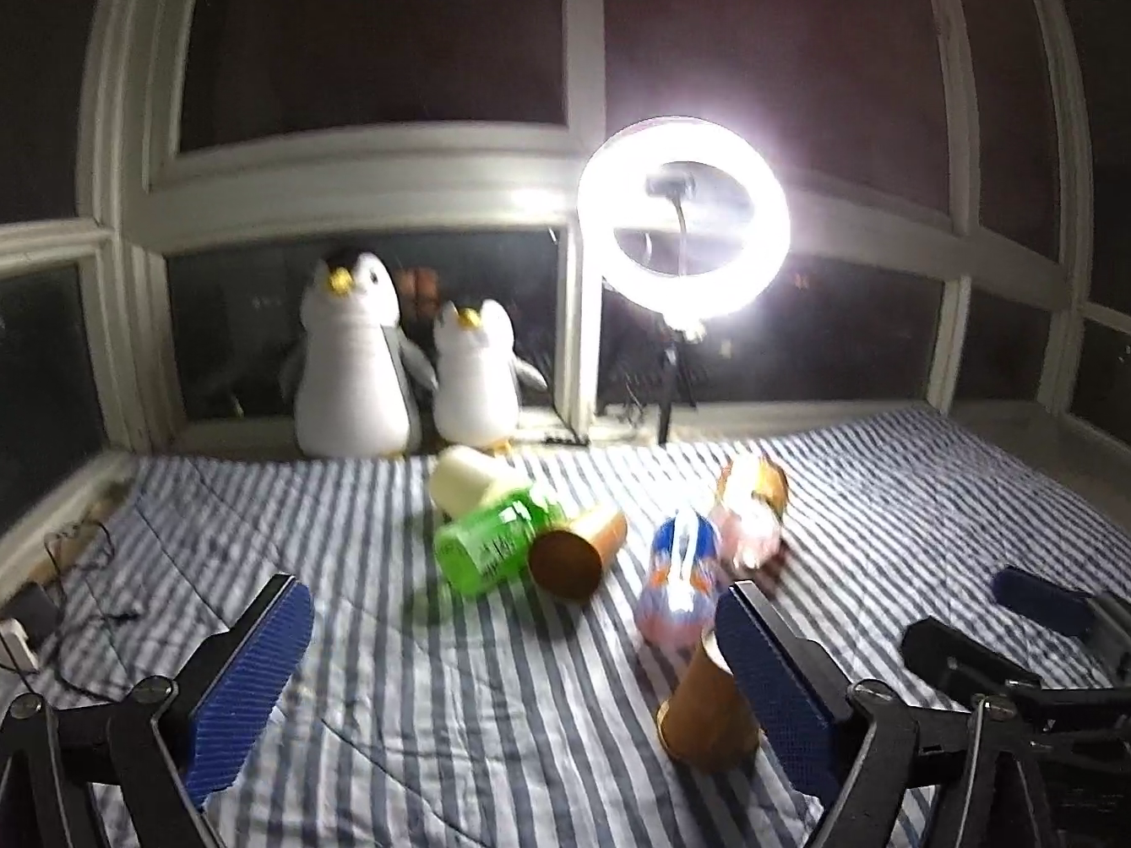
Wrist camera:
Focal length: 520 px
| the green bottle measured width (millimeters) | 68 |
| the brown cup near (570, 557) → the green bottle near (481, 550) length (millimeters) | 79 |
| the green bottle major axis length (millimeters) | 126 |
